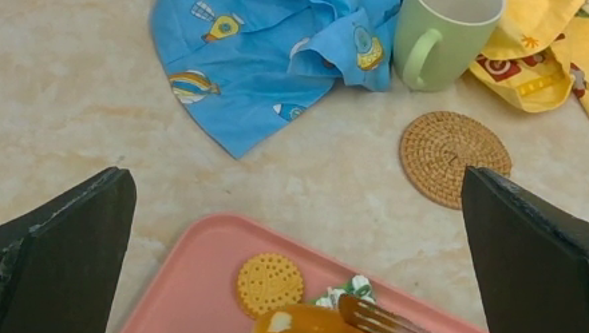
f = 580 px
From the camera, how far is pixel 404,52? Report lengths in cm.
50.4 centimeters
From the camera, how far is pixel 425,106? Report lengths in cm.
53.4 centimeters
From the camera, how far is pixel 165,248? Report lengths in cm.
43.1 centimeters
From the camera, how far is pixel 142,203? Report lengths in cm.
44.6 centimeters
From the camera, how far is pixel 510,117? Report lengths in cm.
54.1 centimeters
From the camera, how far is pixel 201,151? Report lengths in cm.
47.7 centimeters
